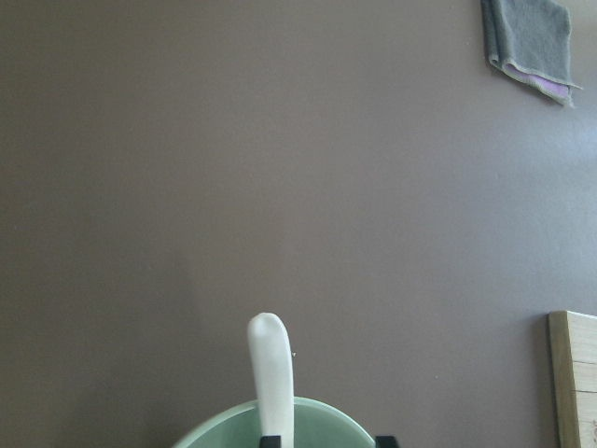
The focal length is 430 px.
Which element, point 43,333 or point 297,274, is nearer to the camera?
point 43,333

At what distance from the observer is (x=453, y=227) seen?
1.138 ft

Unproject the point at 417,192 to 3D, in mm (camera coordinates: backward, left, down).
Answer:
(-339, -92, -26)

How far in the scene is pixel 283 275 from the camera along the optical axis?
271mm

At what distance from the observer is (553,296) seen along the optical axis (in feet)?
1.242

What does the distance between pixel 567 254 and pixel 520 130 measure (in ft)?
0.411

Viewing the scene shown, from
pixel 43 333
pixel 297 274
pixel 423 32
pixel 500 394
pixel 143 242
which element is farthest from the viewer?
pixel 423 32

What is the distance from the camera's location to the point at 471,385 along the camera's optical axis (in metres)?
0.314

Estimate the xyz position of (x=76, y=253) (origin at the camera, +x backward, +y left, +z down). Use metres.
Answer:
(-0.223, 0.114, 0.014)

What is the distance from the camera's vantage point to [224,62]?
292mm

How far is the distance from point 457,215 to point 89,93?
0.278 meters

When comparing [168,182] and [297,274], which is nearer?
[168,182]

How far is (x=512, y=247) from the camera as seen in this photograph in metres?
0.371

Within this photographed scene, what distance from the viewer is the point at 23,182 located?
0.725 ft

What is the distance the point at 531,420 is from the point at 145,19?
0.396 meters

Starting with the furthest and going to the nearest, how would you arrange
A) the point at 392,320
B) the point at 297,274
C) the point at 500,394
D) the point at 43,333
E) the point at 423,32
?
the point at 423,32, the point at 500,394, the point at 392,320, the point at 297,274, the point at 43,333

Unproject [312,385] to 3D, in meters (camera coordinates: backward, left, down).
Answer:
(-0.261, -0.008, 0.096)

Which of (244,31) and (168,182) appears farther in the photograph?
(244,31)

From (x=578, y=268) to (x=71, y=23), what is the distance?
45.1cm

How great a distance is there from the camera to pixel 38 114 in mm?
232

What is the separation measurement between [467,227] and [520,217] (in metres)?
0.068

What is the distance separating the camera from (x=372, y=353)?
0.934ft

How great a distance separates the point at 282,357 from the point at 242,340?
6.9cm
